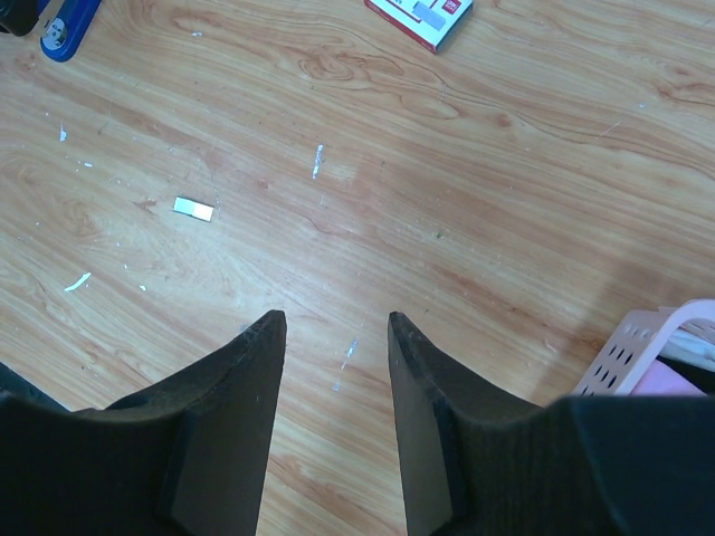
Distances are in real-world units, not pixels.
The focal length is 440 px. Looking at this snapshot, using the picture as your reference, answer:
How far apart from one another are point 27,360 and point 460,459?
1.585 feet

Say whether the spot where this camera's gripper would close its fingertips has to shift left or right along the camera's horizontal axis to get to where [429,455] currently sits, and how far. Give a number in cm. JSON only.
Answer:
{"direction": "right", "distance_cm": 1.9}

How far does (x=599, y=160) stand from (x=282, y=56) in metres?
0.24

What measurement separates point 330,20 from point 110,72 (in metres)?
0.21

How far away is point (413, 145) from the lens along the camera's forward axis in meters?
0.31

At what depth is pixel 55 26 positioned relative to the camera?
38.2cm

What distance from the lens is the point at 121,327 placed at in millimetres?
379

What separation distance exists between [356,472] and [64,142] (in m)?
0.39

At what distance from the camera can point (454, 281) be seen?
0.30 meters

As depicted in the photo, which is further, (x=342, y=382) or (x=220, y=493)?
(x=342, y=382)

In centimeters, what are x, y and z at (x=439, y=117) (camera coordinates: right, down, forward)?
(6.0, -10.5, 30.8)

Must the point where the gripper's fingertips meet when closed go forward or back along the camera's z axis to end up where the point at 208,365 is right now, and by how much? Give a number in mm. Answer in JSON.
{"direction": "back", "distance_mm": 53}

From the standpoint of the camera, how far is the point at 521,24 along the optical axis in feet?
0.96

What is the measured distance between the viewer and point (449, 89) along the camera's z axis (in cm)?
30.6

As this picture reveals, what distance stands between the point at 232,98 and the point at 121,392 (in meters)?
0.27

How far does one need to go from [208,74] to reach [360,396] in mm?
287

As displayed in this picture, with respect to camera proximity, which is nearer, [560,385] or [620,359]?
[620,359]

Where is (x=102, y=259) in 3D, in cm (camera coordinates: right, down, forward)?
(-22.5, -0.5, 38.5)

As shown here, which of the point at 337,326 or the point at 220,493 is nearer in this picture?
the point at 220,493

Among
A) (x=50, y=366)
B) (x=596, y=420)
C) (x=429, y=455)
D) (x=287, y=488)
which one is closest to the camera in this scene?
(x=596, y=420)

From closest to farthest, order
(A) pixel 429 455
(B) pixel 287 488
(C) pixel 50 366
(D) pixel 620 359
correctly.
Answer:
(A) pixel 429 455 → (D) pixel 620 359 → (B) pixel 287 488 → (C) pixel 50 366

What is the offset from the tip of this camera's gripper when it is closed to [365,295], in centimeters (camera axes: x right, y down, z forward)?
(1.5, 0.3, 17.2)

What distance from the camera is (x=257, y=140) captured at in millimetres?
345

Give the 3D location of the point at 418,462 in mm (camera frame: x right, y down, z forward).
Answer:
(12, 39, 84)

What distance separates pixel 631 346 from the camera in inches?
9.02

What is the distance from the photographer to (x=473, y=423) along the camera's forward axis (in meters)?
0.05

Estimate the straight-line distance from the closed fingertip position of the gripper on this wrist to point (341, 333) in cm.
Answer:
18.0
